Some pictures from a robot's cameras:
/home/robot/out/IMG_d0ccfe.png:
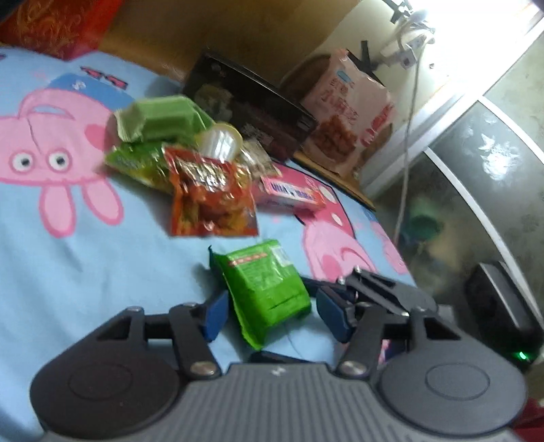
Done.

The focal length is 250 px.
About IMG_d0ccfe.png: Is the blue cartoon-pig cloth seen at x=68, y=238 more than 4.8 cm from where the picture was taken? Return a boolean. true
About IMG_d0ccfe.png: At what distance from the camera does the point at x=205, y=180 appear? 18.5 cm
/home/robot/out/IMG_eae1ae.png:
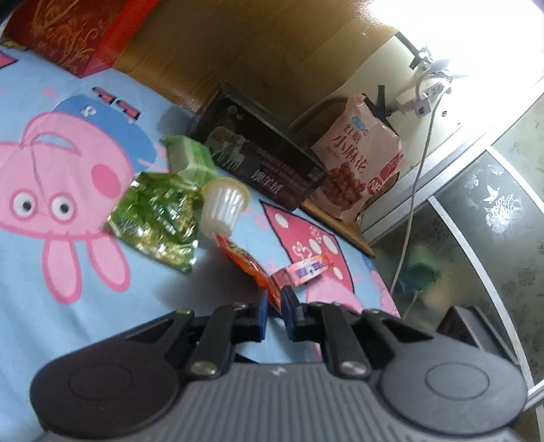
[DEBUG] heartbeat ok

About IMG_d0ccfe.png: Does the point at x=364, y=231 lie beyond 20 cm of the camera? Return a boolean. true
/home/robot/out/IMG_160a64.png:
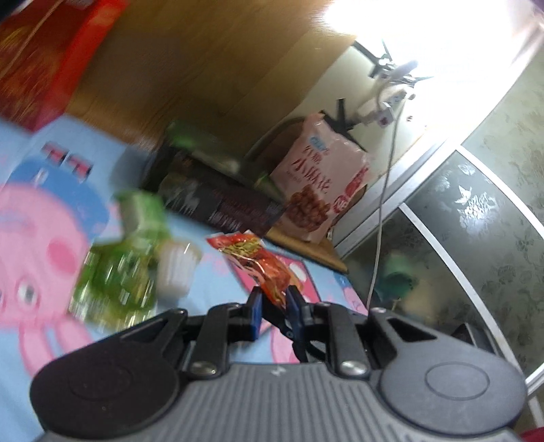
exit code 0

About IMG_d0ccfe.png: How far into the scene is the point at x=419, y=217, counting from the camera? 65.2 cm
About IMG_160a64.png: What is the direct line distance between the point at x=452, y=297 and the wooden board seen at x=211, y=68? 74.4 cm
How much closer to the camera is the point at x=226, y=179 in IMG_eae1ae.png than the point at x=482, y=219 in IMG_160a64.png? 29.8 cm
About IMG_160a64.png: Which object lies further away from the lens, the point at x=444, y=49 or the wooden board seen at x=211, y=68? the point at x=444, y=49
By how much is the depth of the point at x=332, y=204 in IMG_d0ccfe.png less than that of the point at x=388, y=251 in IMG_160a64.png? 29.0 cm
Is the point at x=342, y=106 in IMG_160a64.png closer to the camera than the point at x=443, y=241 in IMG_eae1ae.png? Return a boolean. true
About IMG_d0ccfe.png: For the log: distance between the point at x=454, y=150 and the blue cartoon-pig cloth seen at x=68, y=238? 82.5 cm
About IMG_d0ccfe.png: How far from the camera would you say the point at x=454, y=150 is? 57.7 cm
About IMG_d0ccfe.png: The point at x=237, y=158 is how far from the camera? 25.5 cm
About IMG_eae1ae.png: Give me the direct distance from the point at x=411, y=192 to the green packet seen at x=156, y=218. 73.9 cm
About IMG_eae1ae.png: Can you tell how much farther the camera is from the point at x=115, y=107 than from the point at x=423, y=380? 17.0 cm
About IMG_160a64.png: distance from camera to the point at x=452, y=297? 53.8 cm
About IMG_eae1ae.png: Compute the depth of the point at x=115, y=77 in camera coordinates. 25.6 cm
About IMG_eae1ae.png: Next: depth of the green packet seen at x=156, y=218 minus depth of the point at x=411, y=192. -52.8 cm
